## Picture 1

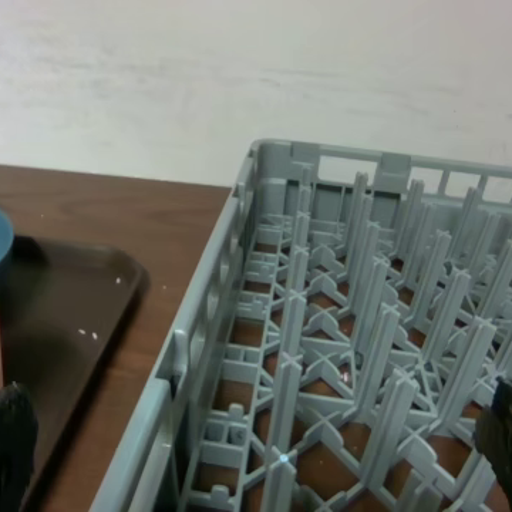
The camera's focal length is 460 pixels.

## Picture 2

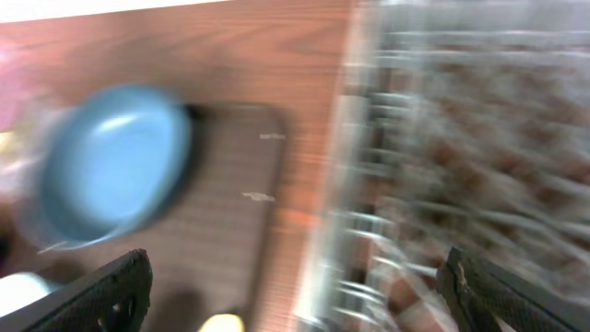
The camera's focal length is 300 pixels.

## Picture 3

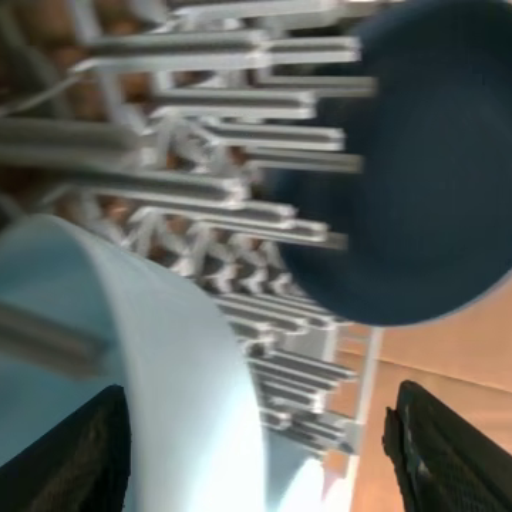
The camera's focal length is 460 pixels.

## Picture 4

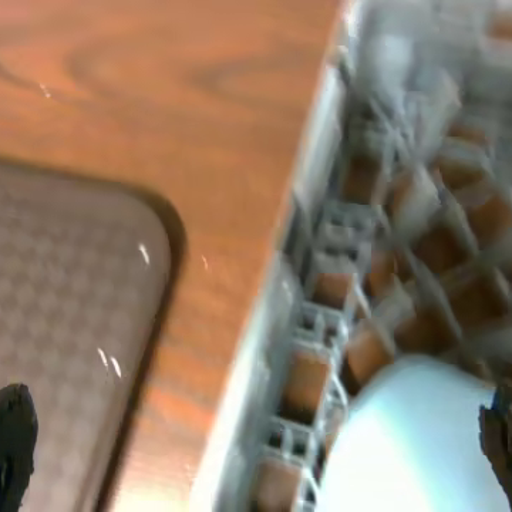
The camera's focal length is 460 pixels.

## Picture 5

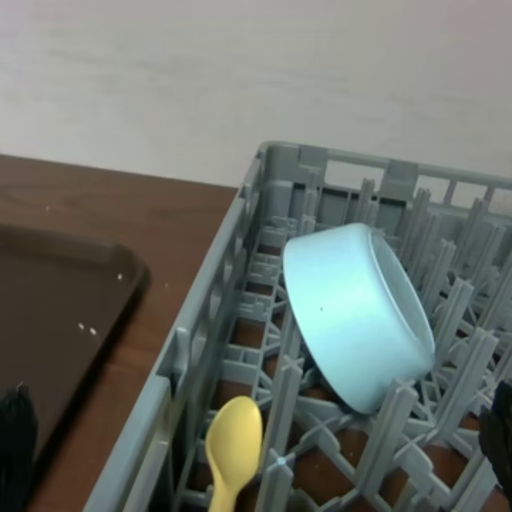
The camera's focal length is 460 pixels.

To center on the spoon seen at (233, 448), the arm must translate left.
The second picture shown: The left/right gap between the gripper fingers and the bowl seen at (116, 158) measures 23 cm to the left.
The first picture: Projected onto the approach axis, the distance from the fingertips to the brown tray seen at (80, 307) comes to 25 cm.
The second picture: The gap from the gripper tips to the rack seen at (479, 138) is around 26 cm.
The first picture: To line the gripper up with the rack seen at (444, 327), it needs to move 13 cm to the right.
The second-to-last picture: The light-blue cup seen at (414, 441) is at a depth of 16 cm.
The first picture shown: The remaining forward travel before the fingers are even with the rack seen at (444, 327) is 20 cm.
